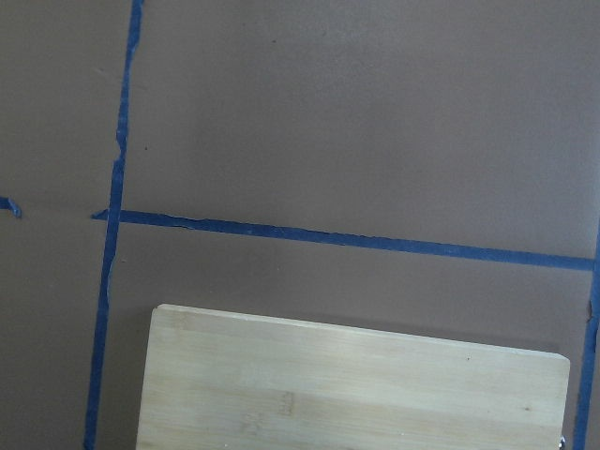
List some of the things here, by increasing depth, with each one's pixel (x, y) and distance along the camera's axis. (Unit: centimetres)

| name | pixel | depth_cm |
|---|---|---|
| light wooden board | [214, 379] | 34.8 |
| blue tape strip | [127, 216] | 36.6 |
| blue tape strip | [113, 212] | 36.6 |
| blue tape strip | [7, 203] | 36.8 |

